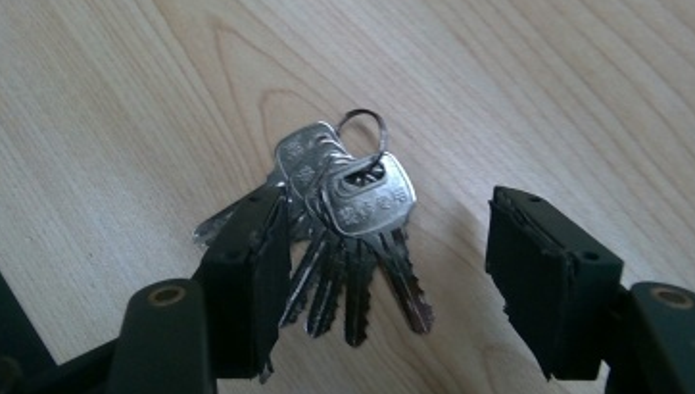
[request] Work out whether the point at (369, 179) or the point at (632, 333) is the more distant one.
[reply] the point at (369, 179)
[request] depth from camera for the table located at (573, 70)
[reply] approximately 12.4 cm
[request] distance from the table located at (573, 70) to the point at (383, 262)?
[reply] approximately 8.1 cm
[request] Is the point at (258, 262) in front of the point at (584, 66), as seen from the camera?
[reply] yep
